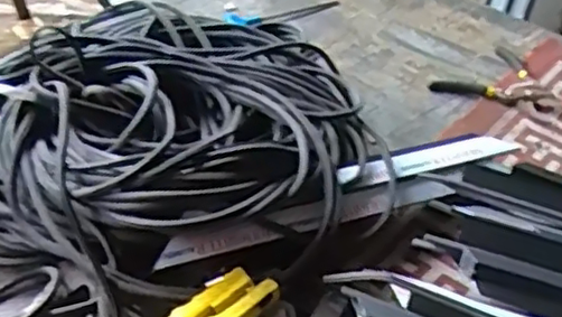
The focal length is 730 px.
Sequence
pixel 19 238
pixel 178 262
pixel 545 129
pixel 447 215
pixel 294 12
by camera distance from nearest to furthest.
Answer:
pixel 178 262 < pixel 19 238 < pixel 447 215 < pixel 545 129 < pixel 294 12

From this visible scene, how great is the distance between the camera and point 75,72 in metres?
0.820

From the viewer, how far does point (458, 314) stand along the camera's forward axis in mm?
693

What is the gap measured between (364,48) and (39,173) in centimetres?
54.5

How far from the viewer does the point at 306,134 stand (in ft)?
2.570

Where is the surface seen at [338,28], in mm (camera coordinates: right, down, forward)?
(93, -210, 1179)

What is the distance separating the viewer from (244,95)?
33.39 inches

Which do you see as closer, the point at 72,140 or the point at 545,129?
the point at 72,140

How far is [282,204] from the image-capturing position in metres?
0.739

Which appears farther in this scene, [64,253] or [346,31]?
[346,31]

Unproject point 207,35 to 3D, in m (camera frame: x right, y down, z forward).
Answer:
(-0.093, -0.156, 0.932)

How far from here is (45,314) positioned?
72.1 centimetres

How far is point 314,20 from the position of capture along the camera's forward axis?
3.849 ft

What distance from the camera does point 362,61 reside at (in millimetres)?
1093

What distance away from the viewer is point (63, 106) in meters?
0.778

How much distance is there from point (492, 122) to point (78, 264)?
0.561 meters

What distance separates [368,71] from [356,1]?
0.194m

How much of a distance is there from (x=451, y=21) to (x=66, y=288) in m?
0.717

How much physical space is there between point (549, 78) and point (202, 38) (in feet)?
1.618

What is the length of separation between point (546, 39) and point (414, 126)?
1.014 ft

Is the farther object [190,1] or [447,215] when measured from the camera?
[190,1]

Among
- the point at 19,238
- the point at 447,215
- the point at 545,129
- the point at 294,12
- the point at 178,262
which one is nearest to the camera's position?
the point at 178,262

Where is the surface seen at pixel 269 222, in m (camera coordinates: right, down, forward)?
(-0.011, 0.063, 0.728)
